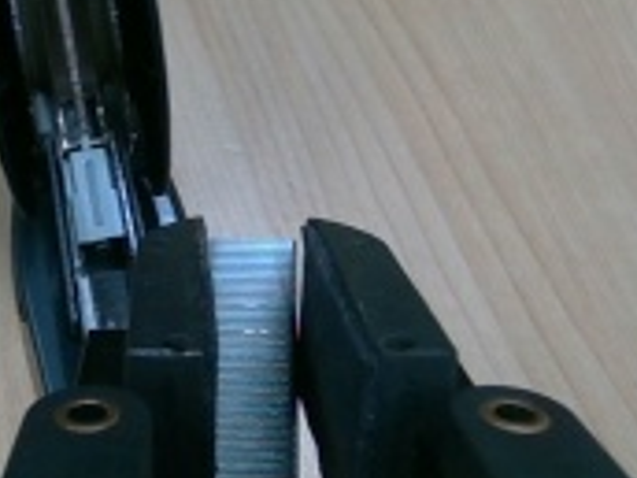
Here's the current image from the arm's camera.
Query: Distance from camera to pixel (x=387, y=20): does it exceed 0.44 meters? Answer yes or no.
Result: No.
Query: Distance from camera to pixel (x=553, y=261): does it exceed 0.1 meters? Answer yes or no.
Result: Yes.
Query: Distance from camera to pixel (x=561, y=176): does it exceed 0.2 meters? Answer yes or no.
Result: Yes.
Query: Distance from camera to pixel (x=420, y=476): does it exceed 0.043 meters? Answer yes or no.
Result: Yes.
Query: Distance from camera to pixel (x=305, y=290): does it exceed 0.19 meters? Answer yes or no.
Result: No.
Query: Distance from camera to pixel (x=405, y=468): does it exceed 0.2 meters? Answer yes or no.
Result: No.
